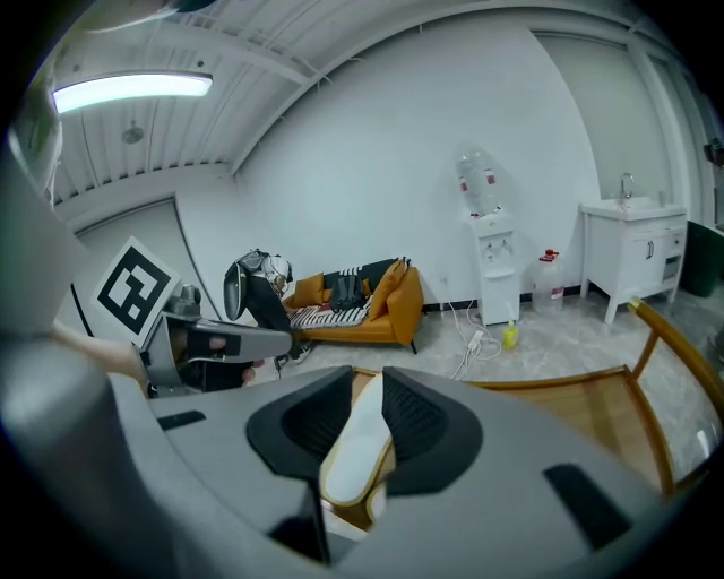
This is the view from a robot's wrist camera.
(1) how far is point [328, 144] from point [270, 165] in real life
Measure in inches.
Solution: Around 39 inches, point to point.
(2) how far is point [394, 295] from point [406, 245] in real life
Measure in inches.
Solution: Around 25 inches, point to point.
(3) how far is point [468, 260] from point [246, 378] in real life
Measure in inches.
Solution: Around 63 inches, point to point.
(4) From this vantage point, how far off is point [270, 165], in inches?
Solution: Close to 71 inches.
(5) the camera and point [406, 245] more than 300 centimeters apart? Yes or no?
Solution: no
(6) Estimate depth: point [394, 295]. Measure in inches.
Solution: I'd estimate 44 inches.
